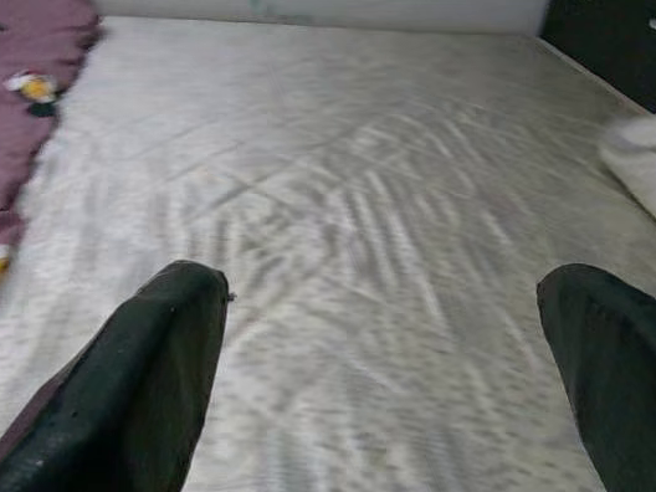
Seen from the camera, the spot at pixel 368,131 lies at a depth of 939 mm.
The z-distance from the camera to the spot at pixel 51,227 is 659 mm.
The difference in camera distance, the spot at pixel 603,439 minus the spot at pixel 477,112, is -969 mm.
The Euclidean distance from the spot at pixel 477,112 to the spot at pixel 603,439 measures 1052 mm.
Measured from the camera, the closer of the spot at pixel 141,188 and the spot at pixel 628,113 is the spot at pixel 141,188.
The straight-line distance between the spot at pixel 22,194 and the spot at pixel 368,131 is 560 mm.
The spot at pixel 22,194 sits 707 mm from the camera.
